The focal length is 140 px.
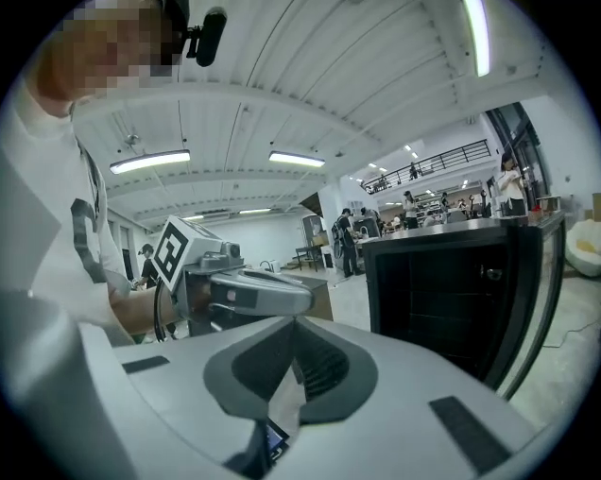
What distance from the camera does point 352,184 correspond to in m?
4.467

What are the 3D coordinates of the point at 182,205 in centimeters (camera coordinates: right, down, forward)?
(-346.9, -104.1, 344.6)

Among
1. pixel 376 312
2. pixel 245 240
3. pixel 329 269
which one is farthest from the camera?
pixel 245 240

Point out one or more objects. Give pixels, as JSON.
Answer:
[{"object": "dark open fridge", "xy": [452, 290]}]

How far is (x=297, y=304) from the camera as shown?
0.453 feet

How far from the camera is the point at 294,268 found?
4844 mm

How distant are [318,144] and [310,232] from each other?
295.3cm

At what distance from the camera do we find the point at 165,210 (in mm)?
3202

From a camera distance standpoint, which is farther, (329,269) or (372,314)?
(329,269)

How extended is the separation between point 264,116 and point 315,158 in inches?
51.39

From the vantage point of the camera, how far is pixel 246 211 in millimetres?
4605

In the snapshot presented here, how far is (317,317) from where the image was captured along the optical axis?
1.025m

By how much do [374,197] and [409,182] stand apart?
1.331 meters

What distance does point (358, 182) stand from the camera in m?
4.621

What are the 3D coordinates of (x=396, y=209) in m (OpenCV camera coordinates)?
(3.307, -1.067, 4.375)

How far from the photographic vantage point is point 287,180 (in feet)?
11.785

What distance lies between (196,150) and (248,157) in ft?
3.320

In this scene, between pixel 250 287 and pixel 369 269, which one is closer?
pixel 250 287
